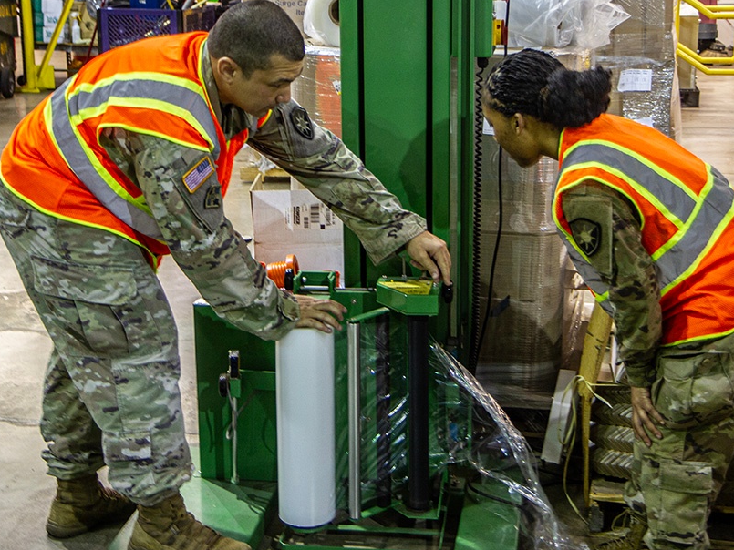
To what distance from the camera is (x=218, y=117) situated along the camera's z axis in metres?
2.54

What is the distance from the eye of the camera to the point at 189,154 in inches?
93.1

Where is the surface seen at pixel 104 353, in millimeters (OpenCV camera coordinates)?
(-720, 216, 2717)

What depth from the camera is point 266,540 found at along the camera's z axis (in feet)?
10.5

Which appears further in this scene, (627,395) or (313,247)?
(313,247)

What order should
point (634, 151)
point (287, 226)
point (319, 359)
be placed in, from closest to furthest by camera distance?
point (634, 151), point (319, 359), point (287, 226)

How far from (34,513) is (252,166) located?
497 cm

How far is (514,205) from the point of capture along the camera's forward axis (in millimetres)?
3735

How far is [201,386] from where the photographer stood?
3.21 metres

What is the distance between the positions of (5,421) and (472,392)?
215cm

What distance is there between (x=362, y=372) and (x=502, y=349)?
41.0 inches

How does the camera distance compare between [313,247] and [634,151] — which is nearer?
[634,151]

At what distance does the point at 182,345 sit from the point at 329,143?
2.25m

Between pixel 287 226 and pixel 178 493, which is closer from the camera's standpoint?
pixel 178 493

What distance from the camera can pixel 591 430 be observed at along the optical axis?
325cm

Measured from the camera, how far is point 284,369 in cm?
286

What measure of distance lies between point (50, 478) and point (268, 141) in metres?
1.66

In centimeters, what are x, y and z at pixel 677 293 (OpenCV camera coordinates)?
(78, 5, 245)

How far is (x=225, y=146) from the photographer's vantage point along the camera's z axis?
2628mm

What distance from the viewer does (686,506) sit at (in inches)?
101

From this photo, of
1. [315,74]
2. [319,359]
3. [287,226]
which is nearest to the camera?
[319,359]

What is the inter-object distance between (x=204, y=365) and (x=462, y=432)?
2.83 ft

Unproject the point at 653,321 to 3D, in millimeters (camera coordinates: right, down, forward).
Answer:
(709, 116, 2410)
